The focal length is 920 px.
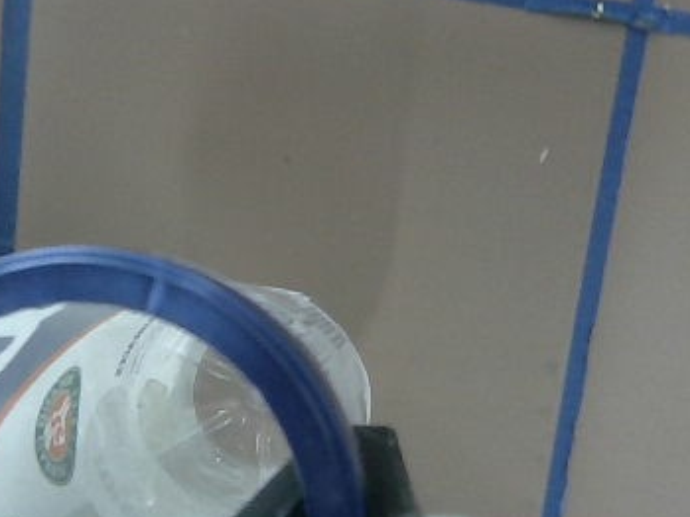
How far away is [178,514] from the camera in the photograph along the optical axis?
0.18 metres

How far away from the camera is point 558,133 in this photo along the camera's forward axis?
1.257ft

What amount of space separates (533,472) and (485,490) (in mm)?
22

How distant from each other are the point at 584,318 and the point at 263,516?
0.963 feet

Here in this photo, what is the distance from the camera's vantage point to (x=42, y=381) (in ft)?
0.57

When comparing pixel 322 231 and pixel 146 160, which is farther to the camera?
pixel 322 231

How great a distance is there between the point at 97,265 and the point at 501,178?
25.8 centimetres

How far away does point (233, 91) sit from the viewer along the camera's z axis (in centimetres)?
34.5

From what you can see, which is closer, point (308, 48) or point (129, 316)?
point (129, 316)

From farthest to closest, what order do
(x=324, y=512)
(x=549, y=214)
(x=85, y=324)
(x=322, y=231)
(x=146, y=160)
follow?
(x=549, y=214) → (x=322, y=231) → (x=146, y=160) → (x=85, y=324) → (x=324, y=512)

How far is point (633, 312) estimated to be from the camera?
40.6 centimetres

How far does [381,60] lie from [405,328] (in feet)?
0.35

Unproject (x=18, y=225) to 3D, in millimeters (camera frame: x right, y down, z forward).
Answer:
(-120, -12, 332)

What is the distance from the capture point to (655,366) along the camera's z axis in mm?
414

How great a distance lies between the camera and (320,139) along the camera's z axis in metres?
0.36

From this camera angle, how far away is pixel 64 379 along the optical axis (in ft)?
0.58

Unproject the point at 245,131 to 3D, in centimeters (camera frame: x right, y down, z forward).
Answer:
(-3.8, -4.8, 34.9)

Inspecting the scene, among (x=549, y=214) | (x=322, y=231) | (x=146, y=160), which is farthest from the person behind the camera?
(x=549, y=214)

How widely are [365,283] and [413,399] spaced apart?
5.4 cm

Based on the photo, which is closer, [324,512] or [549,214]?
[324,512]

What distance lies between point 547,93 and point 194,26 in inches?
5.68

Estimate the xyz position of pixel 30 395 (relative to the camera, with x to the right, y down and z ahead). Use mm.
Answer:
(-61, 27, 174)

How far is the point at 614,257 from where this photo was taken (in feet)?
1.31
